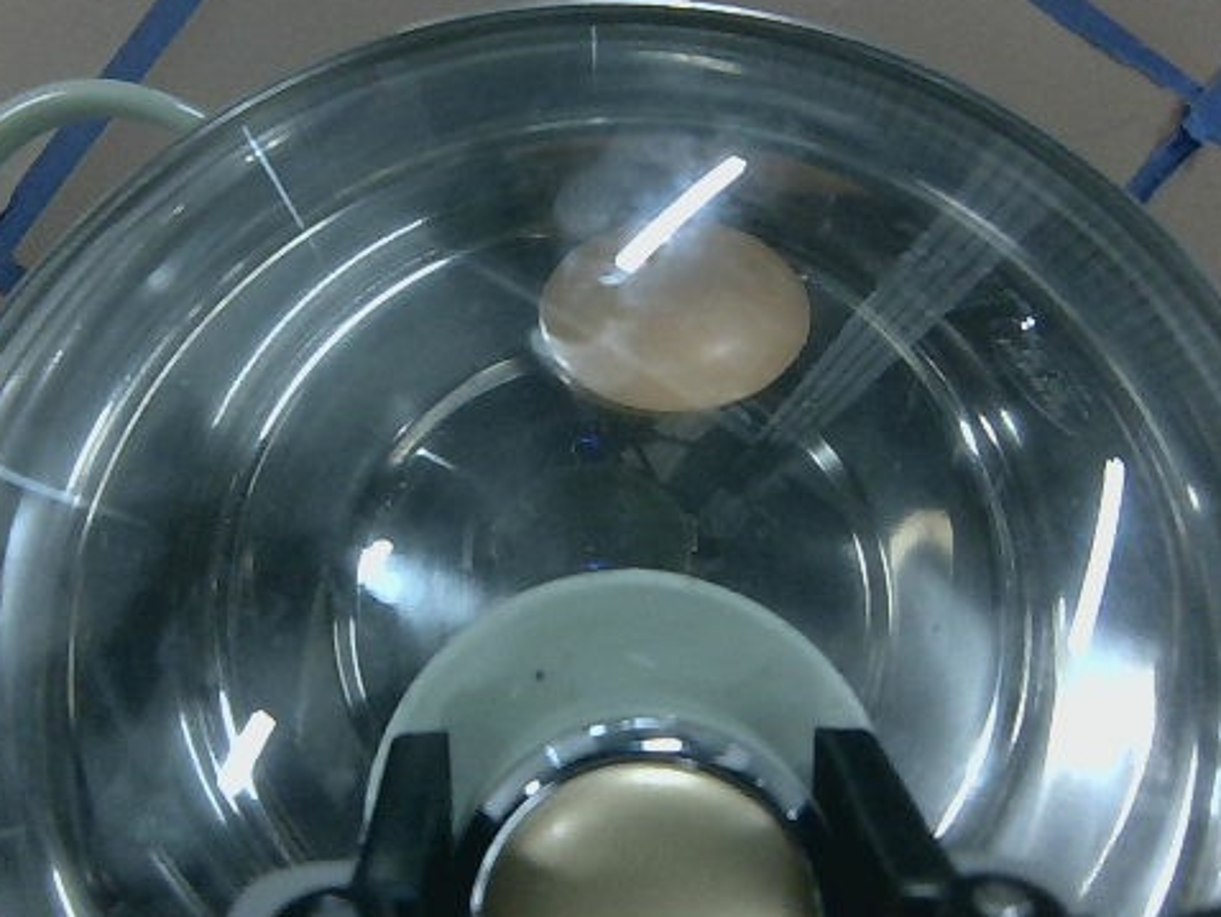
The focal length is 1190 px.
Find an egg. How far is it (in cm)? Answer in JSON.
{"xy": [670, 315], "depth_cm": 26.3}
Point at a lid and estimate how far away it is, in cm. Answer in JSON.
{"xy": [180, 527], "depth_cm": 23.7}
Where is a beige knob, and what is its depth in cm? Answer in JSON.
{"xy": [639, 882], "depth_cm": 13.3}
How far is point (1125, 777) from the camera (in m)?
0.225
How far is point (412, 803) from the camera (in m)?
0.136
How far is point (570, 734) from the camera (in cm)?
14.3
